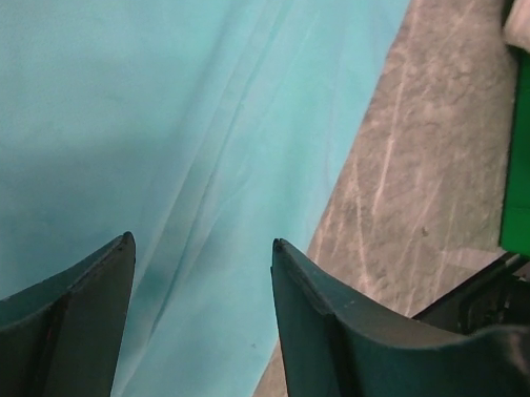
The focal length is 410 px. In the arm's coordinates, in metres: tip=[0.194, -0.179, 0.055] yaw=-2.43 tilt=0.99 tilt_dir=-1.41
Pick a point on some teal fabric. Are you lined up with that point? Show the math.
Teal fabric: pixel (171, 93)
Where the gripper would land if it went straight down: (141, 227)
Gap right in the picture ≈ 0.015 m
Gap up in the picture ≈ 0.061 m
Picture right, in the arm's axes = (cos(yaw), sin(yaw)) = (cos(-2.43), sin(-2.43)) = (-0.757, -0.653)
Picture up, in the arm's axes = (-sin(yaw), cos(yaw)) = (0.653, -0.757)
Move = gap right × picture right + gap up × picture up = 0.015 × (-0.757, -0.653) + 0.061 × (0.653, -0.757) = (0.028, -0.056) m
Target = tip + move = (0.194, -0.179) + (0.028, -0.056) = (0.222, -0.235) m
Distance to move = √(0.028² + (-0.056)²) = 0.063 m
Lined up (within 0.02 m)? 0.063 ≥ 0.02, so no
